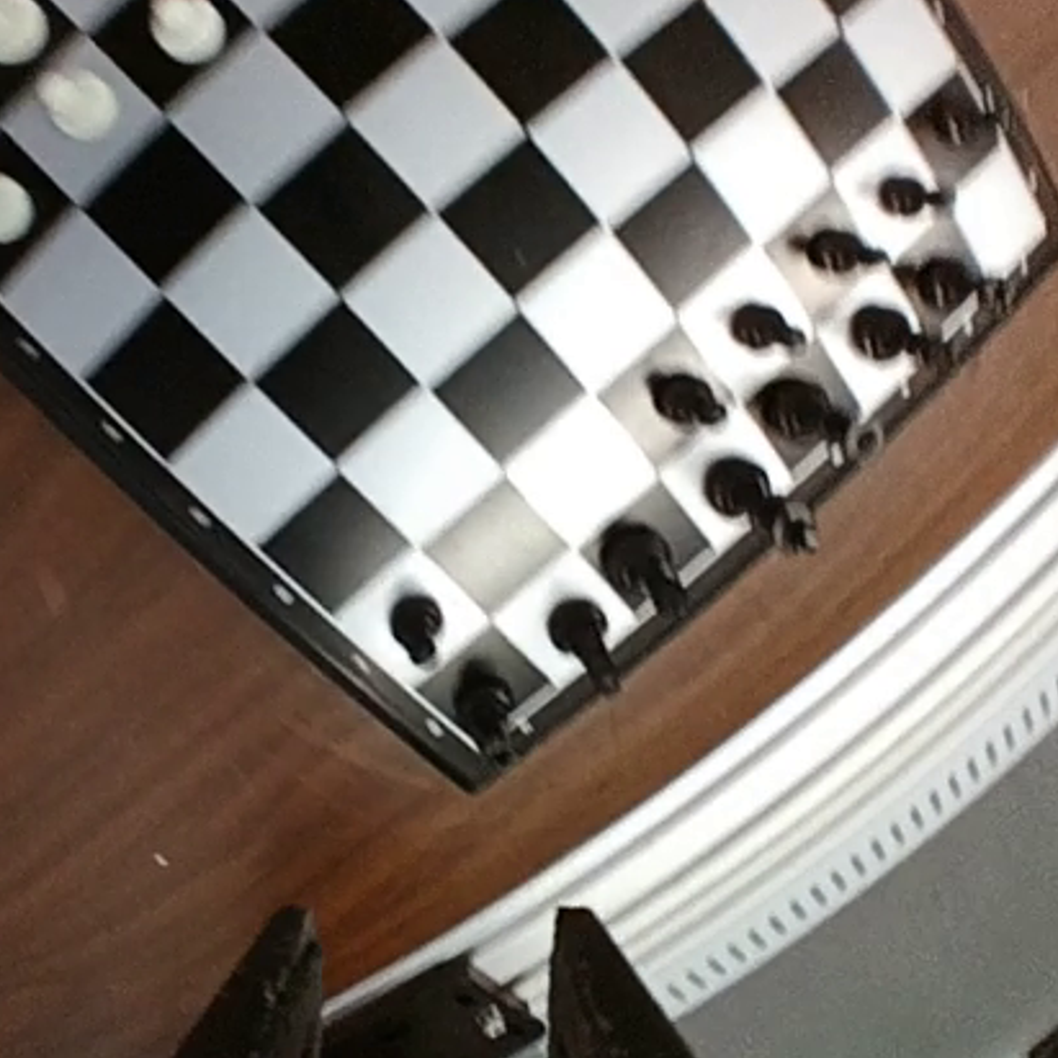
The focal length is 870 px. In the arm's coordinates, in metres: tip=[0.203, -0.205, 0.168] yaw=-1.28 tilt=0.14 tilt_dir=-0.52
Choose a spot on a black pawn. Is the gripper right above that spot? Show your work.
Black pawn: pixel (577, 624)
Where the gripper would land: (378, 518)
Error right in the image ~ 0.057 m
Error up in the image ~ -0.033 m
Image right, in the arm's axes = (cos(yaw), sin(yaw)) = (cos(-1.28), sin(-1.28)) = (0.287, -0.958)
Image up, in the arm's axes = (-sin(yaw), cos(yaw)) = (0.958, 0.287)
Move = error right * image right + error up * image up = 0.057 * (0.287, -0.958) + (-0.033) * (0.958, 0.287) = (-0.015, -0.064) m
Goal = tip + move = (0.203, -0.205) + (-0.015, -0.064) = (0.188, -0.269) m
Length of the move = sqrt((-0.015)**2 + (-0.064)**2) = 0.066 m
Lined up (within 0.02 m)? 0.066 >= 0.02, so no
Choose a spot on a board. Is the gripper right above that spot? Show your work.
Board: pixel (487, 305)
Where the gripper would land: (378, 518)
Error right in the image ~ 0.029 m
Error up in the image ~ 0.057 m
Image right, in the arm's axes = (cos(yaw), sin(yaw)) = (cos(-1.28), sin(-1.28)) = (0.287, -0.958)
Image up, in the arm's axes = (-sin(yaw), cos(yaw)) = (0.958, 0.287)
Move = error right * image right + error up * image up = 0.029 * (0.287, -0.958) + 0.057 * (0.958, 0.287) = (0.063, -0.011) m
Goal = tip + move = (0.203, -0.205) + (0.063, -0.011) = (0.266, -0.216) m
Length of the move = sqrt(0.063**2 + (-0.011)**2) = 0.064 m
Lined up (within 0.02 m)? 0.064 >= 0.02, so no
